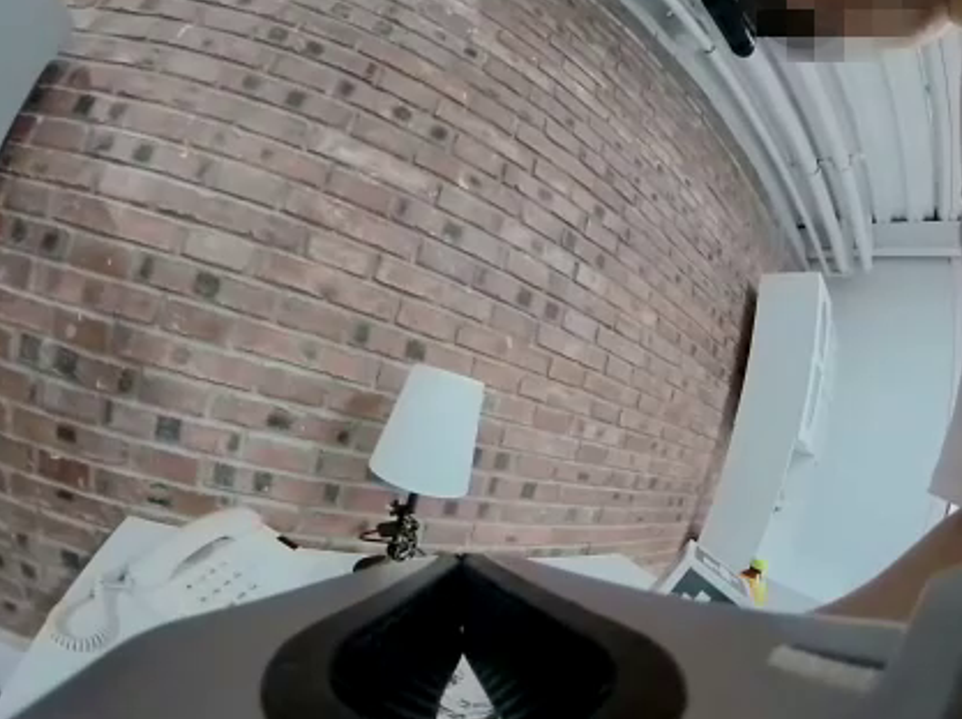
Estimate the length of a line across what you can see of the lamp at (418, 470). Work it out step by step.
True span ~ 14.9 cm
Edges: (369, 462), (469, 479)
Apparent span = sqrt((469 - 369)**2 + (479 - 462)**2) = 101 px
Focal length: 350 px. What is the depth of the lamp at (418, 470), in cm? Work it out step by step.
Distance = focal length * true span / apparent span = 350 * 14.9 / 101 = 51.6 cm
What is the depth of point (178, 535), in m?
0.357
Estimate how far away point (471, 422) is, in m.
0.511
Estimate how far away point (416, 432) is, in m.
0.479
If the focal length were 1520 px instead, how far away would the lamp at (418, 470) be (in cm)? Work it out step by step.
Distance = focal length * true span / apparent span = 1520 * 14.9 / 101 = 224.2 cm
